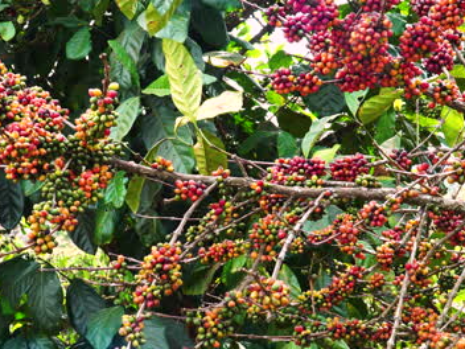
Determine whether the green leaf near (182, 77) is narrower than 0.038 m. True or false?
False.
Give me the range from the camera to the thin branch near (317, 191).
1.54 m.
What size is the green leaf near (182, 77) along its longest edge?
0.13 m.
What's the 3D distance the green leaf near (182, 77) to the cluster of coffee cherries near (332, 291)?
0.50 m.
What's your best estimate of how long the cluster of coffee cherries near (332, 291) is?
0.14 m.
